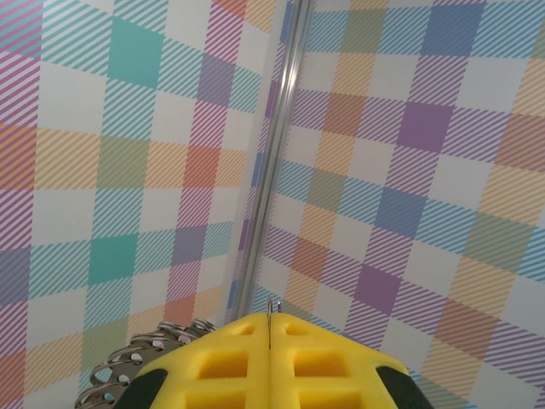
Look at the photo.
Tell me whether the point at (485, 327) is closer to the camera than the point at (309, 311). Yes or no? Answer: Yes.
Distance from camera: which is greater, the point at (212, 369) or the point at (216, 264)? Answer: The point at (216, 264).
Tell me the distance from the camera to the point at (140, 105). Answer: About 55.9 centimeters.
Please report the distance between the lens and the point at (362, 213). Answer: About 74.0 centimeters.
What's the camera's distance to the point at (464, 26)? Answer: About 59.7 centimeters.
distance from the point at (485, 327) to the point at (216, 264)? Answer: About 58.2 centimeters.
